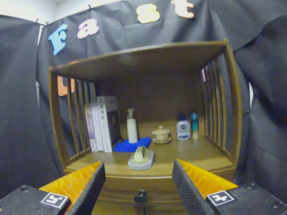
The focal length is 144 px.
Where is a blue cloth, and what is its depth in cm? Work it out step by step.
Location: (130, 147)
Opposite edges: (113, 147), (150, 143)
Apparent span = sqrt((150 - 113)^2 + (147 - 143)^2) = 37 px
Real span ≈ 16.1 cm
Distance from the camera = focal length * real span / apparent span = 144 * 16.1 / 37 = 62.7 cm
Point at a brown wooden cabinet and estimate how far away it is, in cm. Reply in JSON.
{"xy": [237, 123], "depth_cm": 30.2}
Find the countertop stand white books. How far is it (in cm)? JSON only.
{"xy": [102, 122], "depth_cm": 58.1}
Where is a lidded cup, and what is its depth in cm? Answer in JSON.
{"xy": [161, 135], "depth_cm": 61.8}
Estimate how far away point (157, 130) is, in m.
0.646
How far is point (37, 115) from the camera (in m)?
1.060
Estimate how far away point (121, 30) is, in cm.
111.9
